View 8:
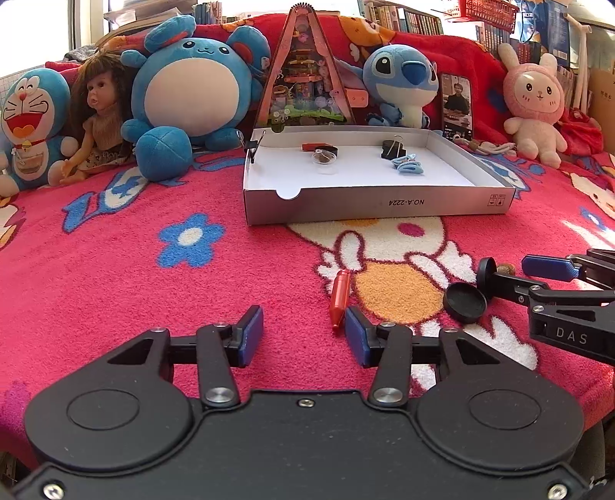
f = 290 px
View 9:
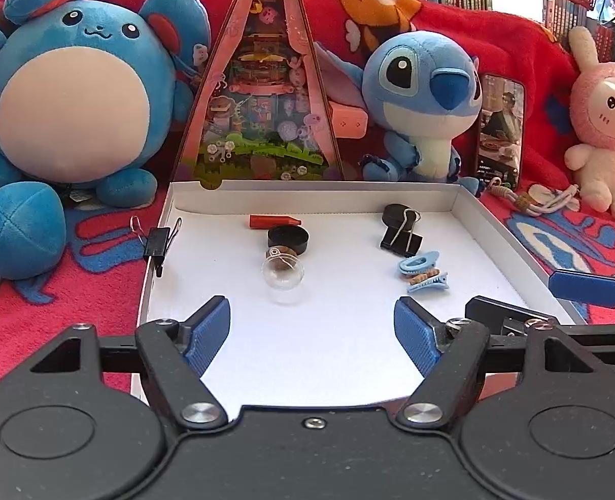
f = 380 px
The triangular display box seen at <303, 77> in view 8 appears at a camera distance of 419 millimeters.
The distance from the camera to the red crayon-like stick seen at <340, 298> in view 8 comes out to 172 millimeters.
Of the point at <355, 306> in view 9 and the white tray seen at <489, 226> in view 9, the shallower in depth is the point at <355, 306> in view 9.
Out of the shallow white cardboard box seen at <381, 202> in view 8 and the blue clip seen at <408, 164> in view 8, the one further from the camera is the blue clip.
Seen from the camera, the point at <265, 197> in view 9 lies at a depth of 345 millimeters.
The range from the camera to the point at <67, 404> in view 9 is 57 millimeters.
